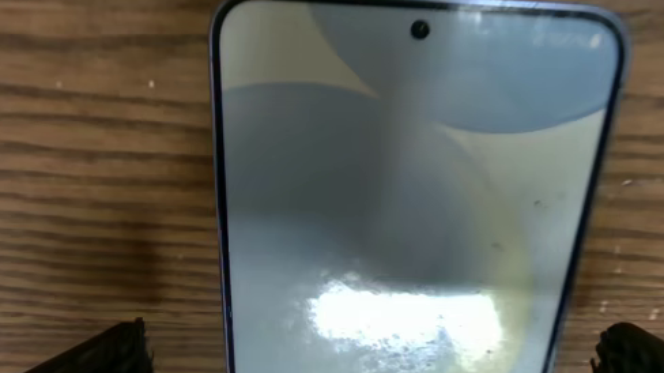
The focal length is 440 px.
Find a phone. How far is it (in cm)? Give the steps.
Pixel: (415, 108)
Edge pixels: (218, 215), (587, 215)
Size in the image = 587 − 218 = 369 px
Physical size ≈ 8.3 cm
Distance = focal length × physical size ÷ size in the image = 440 × 8.3 ÷ 369 = 9.9 cm
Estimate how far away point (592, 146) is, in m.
0.093
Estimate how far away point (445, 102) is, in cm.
9.1
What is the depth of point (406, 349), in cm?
11.0
